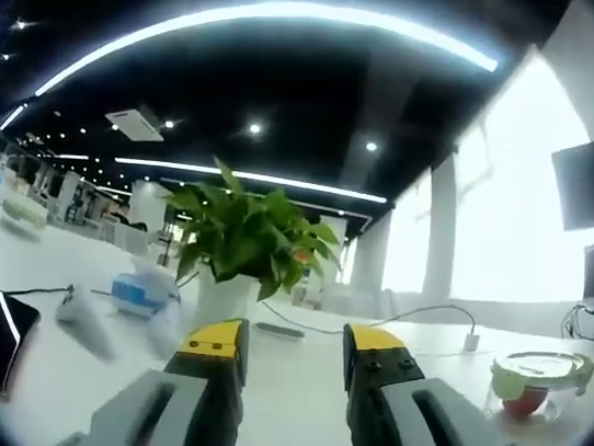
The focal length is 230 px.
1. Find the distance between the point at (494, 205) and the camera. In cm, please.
Somewhere near 146.8 centimeters.
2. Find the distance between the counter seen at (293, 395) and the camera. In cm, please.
Somewhere near 22.9 centimeters.
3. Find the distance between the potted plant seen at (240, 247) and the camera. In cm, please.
Somewhere near 36.0 centimeters.
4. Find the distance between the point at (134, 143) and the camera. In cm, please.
Somewhere near 361.0 centimeters.
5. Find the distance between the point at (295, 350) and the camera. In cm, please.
Somewhere near 41.5 centimeters.
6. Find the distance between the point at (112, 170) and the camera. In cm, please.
Somewhere near 462.6 centimeters.
